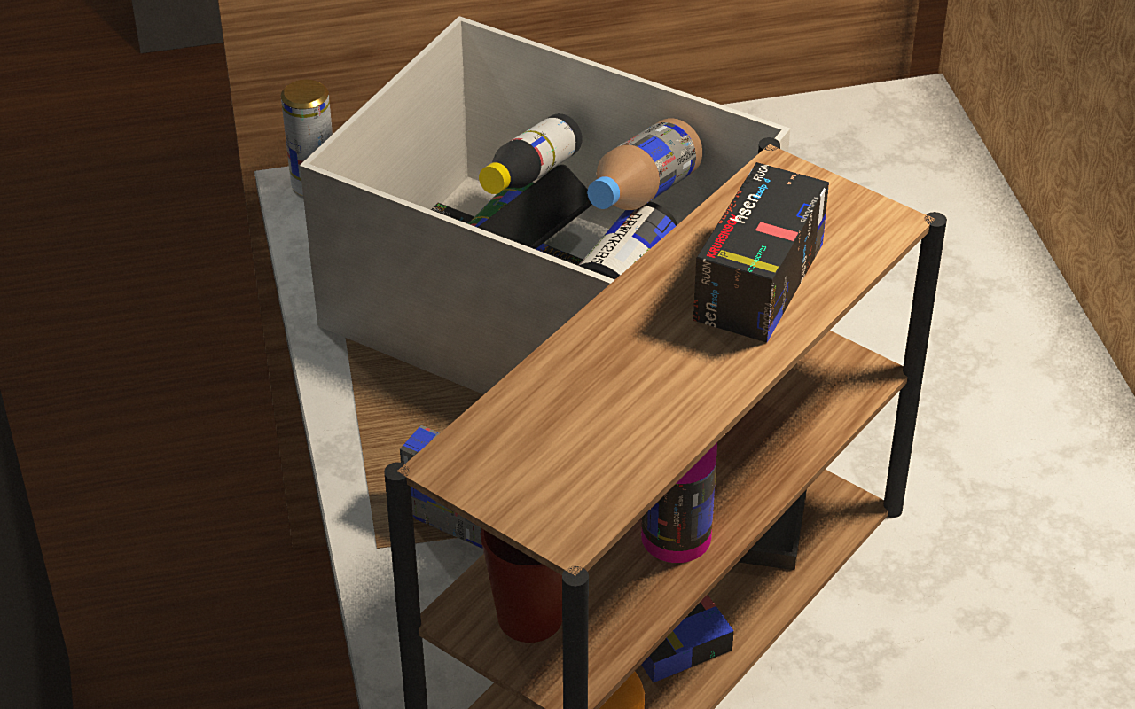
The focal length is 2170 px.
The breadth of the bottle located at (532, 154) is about 0.05 meters.
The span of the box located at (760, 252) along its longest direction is 0.15 meters.
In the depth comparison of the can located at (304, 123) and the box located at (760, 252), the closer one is the box.
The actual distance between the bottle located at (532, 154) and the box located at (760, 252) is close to 0.57 meters.
